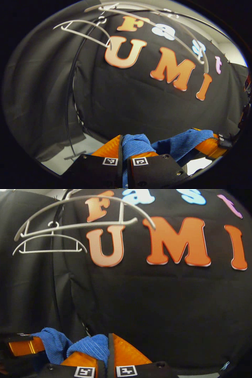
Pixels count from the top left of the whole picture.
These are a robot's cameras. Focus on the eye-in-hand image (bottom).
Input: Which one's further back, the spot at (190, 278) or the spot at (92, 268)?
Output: The spot at (92, 268)
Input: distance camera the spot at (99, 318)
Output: 0.789 meters
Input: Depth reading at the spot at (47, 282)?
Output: 0.718 meters
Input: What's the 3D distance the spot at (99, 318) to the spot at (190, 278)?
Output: 0.675 meters
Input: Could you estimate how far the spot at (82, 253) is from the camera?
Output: 0.740 meters
